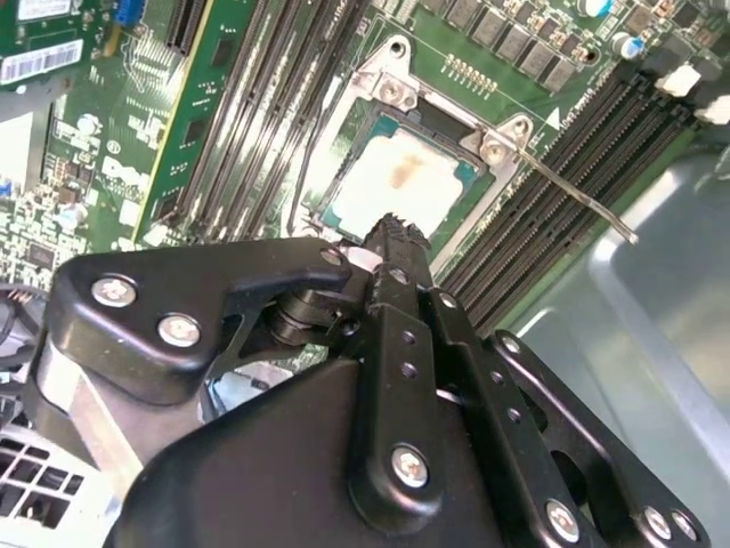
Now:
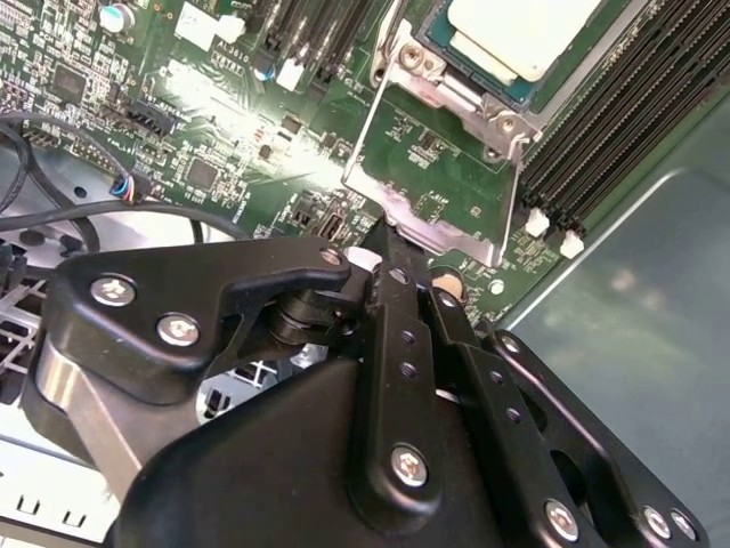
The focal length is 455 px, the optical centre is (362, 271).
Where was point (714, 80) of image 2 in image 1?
[570, 242]
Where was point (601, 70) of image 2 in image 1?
[475, 234]
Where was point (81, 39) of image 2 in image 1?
[47, 226]
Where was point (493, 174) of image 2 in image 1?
hidden
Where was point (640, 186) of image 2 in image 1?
[526, 314]
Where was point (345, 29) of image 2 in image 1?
[255, 215]
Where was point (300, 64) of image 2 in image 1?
hidden
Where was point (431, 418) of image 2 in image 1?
on the gripper
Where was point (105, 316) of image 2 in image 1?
on the gripper
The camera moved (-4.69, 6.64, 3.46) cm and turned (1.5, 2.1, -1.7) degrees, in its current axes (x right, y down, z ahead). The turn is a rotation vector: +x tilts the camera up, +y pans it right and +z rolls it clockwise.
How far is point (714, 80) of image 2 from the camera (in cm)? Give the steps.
In image 1: (570, 242)
Lens distortion: small
Corrected for the turn = (570, 242) rotated by (-1.5, -2.1, 1.7) degrees = (551, 260)
Parallax in y = 260 − 80 = 180 px
Pixels from centre = 260 − 271 = -11 px
Depth = (focal length × move down − pixels from centre × move ahead) ÷ parallax = (455 × 6.64 − (-11) × 3.46) ÷ 180 = (3021.2 − (-38.06)) ÷ 180 = 3059.26 ÷ 180 = 17.0 cm
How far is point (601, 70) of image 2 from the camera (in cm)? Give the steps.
In image 1: (475, 234)
Lens distortion: small
Corrected for the turn = (475, 234) rotated by (-1.5, -2.1, 1.7) degrees = (458, 249)
Parallax in y = 249 − 70 = 179 px
Pixels from centre = 249 − 271 = -22 px
Depth = (focal length × move down − pixels from centre × move ahead) ÷ parallax = (455 × 6.64 − (-22) × 3.46) ÷ 179 = (3021.2 − (-76.12)) ÷ 179 = 3097.32 ÷ 179 = 17.3 cm
